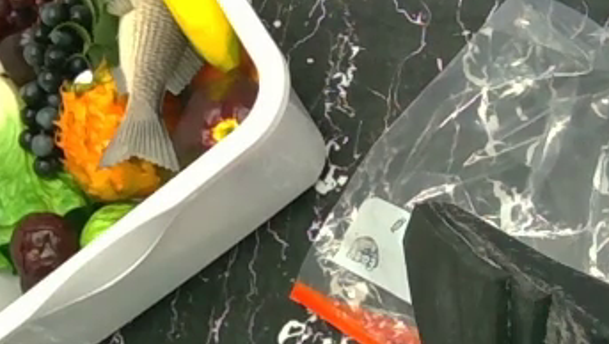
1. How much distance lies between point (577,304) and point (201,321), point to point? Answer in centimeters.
50.0 centimetres
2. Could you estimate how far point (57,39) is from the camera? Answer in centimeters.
57.4 centimetres
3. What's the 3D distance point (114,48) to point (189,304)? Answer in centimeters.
20.0 centimetres
